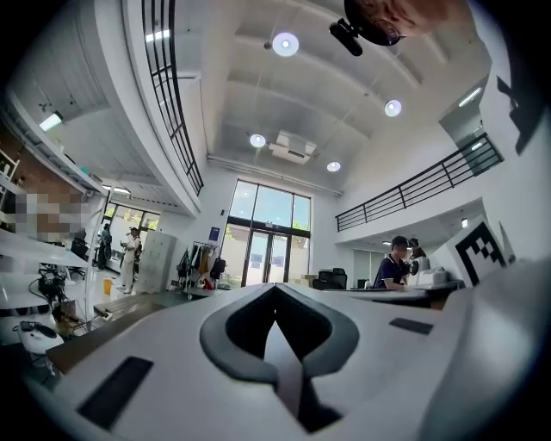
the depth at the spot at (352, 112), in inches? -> Close to 138.4 inches.
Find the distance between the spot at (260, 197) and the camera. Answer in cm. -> About 556.5 centimetres from the camera.
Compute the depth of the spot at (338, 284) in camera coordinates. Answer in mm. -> It's roughly 1942 millimetres from the lens.
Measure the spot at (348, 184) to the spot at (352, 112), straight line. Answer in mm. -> Roughly 3177 millimetres.
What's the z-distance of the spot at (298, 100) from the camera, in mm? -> It's about 3396 millimetres away.
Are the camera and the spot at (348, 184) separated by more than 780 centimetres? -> no
